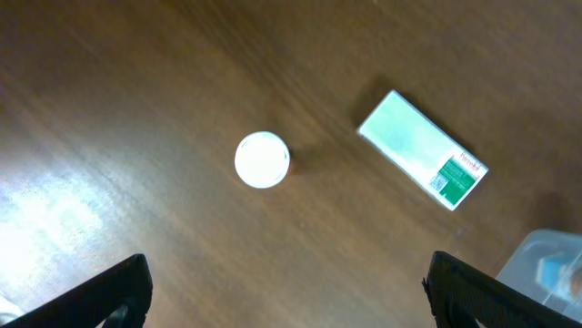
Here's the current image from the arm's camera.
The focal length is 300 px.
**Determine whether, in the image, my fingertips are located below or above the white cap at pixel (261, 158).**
In the image, the fingertips are below the white cap at pixel (261, 158).

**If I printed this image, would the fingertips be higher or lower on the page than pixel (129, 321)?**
The fingertips are higher in the image.

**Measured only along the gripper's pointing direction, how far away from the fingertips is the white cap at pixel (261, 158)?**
Around 3.9 in forward.

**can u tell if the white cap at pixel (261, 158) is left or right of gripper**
Looks like left.

